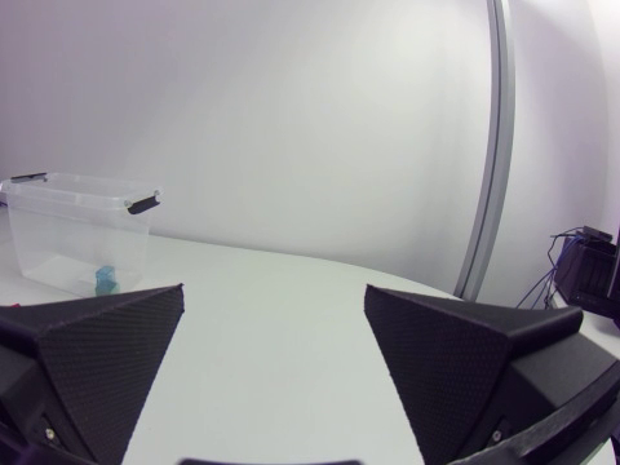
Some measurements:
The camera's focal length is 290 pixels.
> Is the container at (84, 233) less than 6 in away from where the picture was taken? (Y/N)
N
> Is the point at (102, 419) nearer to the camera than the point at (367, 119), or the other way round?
point at (102, 419)
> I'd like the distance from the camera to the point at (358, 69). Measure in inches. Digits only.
28.5
